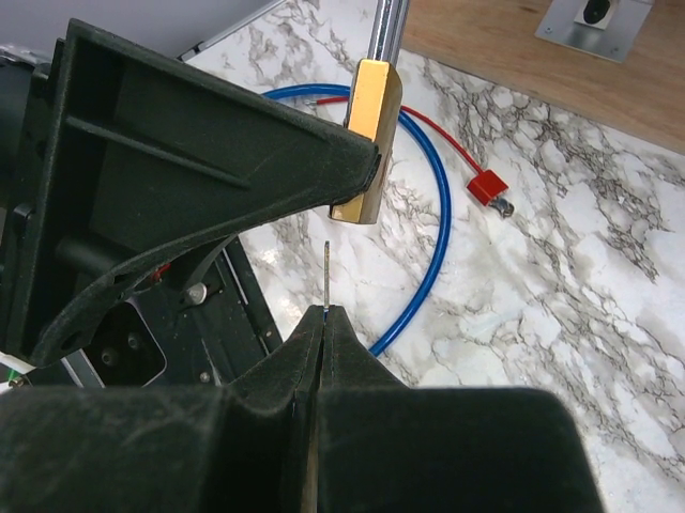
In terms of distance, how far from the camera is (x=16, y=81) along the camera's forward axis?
121 millimetres

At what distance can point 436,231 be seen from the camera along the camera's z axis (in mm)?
476

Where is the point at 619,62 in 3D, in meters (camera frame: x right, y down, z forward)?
(0.302, -0.217, 0.459)

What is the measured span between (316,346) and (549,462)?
0.249 feet

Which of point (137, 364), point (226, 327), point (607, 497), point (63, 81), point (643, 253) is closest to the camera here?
point (63, 81)

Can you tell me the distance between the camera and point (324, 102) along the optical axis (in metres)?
0.536

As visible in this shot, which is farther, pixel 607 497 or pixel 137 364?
pixel 607 497

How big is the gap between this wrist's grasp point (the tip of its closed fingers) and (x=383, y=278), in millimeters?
331

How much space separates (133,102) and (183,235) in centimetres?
3.9

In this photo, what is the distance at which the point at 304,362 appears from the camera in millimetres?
92

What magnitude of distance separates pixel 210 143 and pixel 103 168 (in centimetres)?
3.5

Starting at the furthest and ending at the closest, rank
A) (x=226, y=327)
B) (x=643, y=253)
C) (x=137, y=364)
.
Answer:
(x=226, y=327) → (x=643, y=253) → (x=137, y=364)

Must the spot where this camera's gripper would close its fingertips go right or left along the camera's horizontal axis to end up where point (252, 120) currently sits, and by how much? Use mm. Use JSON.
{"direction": "left", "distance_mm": 19}

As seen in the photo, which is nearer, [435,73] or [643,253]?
[643,253]

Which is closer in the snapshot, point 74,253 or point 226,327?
point 74,253

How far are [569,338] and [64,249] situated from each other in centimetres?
44.2

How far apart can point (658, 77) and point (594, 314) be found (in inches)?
10.54

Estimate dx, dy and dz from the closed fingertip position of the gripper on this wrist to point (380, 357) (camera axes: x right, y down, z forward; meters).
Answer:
(0.044, 0.088, 0.310)

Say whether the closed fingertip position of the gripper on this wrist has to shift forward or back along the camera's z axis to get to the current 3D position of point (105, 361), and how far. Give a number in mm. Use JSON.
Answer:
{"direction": "forward", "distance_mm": 42}

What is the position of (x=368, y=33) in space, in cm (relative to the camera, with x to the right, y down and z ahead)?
(3.1, -29.7, 54.9)

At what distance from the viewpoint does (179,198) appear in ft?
0.398

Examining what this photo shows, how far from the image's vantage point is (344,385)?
7.8 centimetres

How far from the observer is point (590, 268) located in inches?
17.10

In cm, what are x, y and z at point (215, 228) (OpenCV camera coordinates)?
(-3.7, -0.9, 12.0)

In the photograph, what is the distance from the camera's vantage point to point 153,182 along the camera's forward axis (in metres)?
0.121

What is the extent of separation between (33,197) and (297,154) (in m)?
0.078

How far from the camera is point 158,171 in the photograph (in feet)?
0.394
